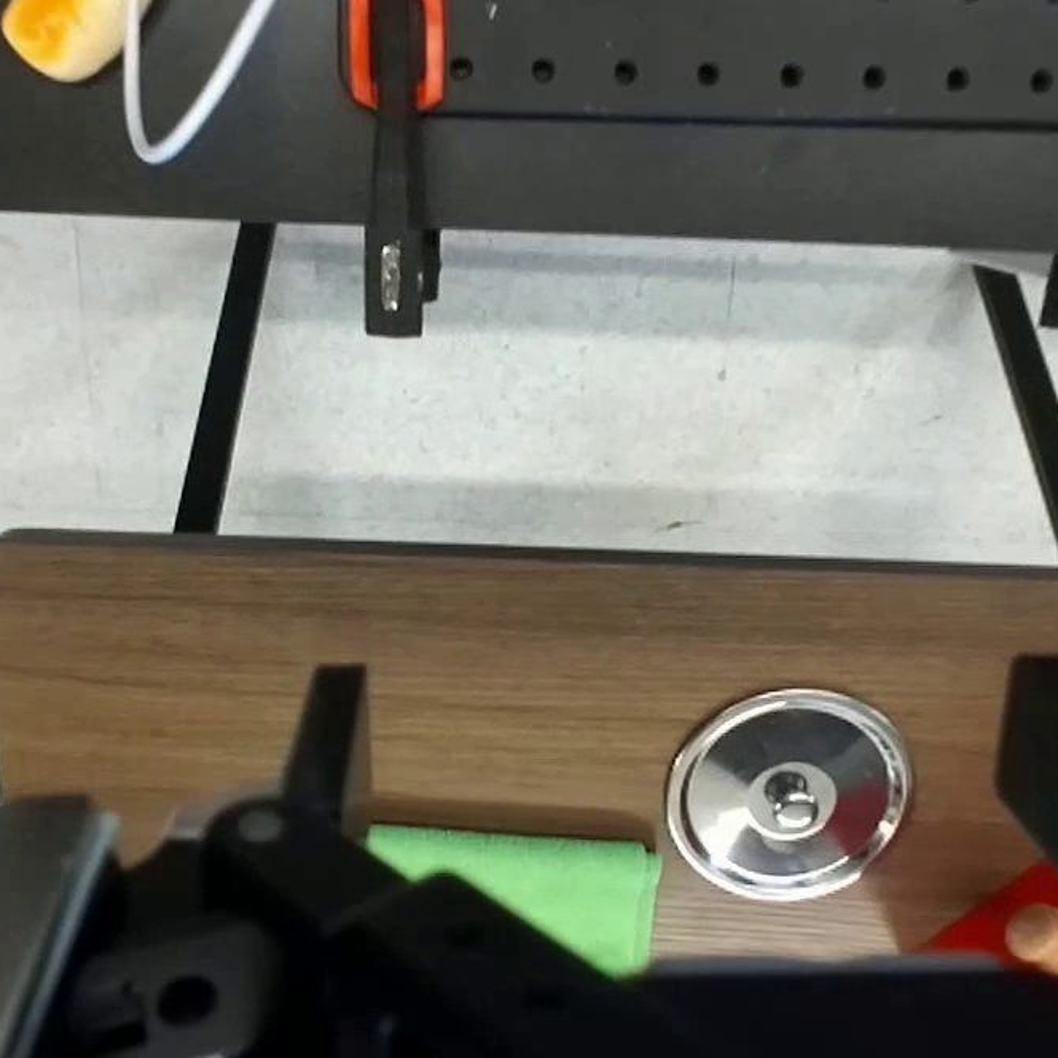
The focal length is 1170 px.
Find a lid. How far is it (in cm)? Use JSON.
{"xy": [787, 791], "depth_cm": 46.9}
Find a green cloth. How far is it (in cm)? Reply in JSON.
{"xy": [576, 886], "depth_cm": 47.2}
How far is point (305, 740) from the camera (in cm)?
13.6
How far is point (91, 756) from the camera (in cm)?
47.2
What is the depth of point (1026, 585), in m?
0.44
